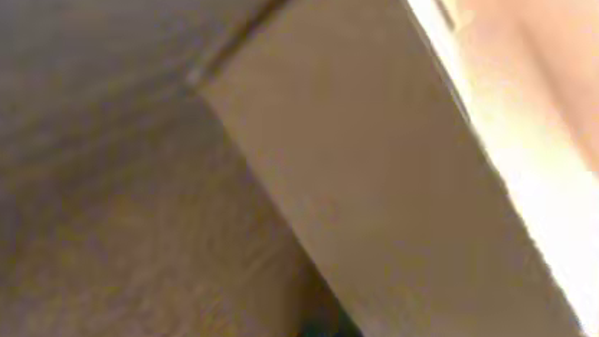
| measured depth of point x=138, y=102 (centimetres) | 14.6 |
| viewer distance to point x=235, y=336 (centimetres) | 15.6 |
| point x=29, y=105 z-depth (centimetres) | 12.5 |
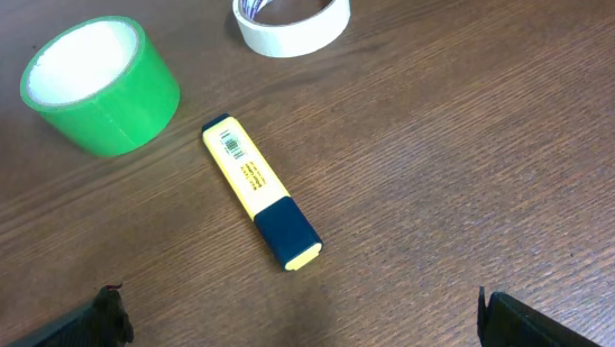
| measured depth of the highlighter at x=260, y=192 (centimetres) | 20.5 |
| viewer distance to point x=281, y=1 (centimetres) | 32.0 |
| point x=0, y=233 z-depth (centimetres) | 24.4 |
